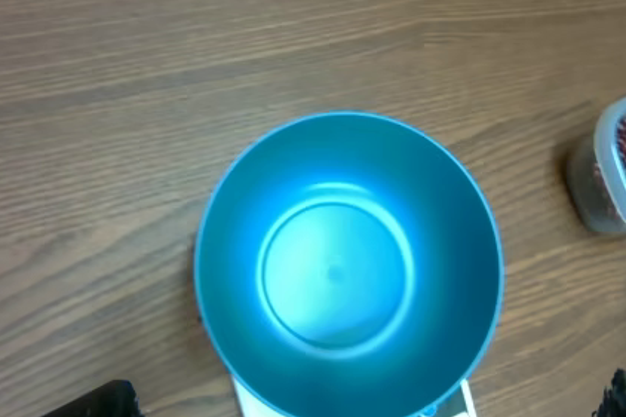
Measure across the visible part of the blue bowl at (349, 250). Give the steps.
Physical size ≈ 16.7 cm
Edges: (274, 130), (422, 408)
Size in the image = √((422 - 274)² + (408 - 130)²) = 315 px
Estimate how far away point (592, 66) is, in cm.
46.7
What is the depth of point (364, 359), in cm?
30.5
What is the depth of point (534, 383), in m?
0.39
